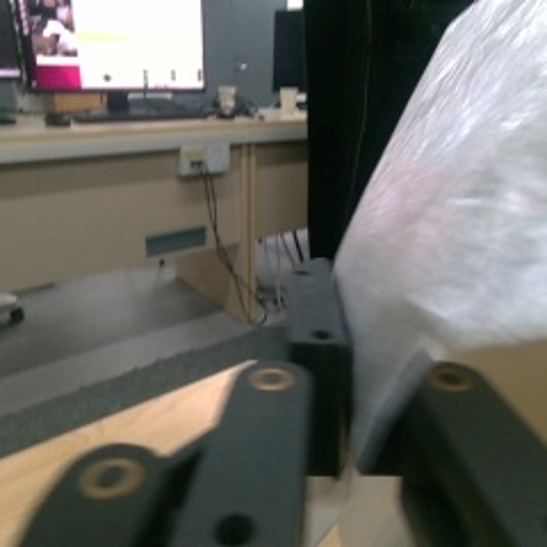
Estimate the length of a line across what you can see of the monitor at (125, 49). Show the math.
Actual size ≈ 56.8 cm
Edges: (23, 49), (201, 49)
Size in the image = 201 - 23 = 178 px
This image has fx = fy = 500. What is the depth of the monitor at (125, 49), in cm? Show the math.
Distance = focal length * actual size / size in the image = 500 * 56.8 / 178 = 159.6 cm
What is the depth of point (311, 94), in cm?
137.4
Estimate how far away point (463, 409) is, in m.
0.065
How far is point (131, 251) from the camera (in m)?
1.483
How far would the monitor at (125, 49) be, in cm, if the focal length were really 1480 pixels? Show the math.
Distance = focal length * actual size / size in the image = 1480 * 56.8 / 178 = 472.3 cm
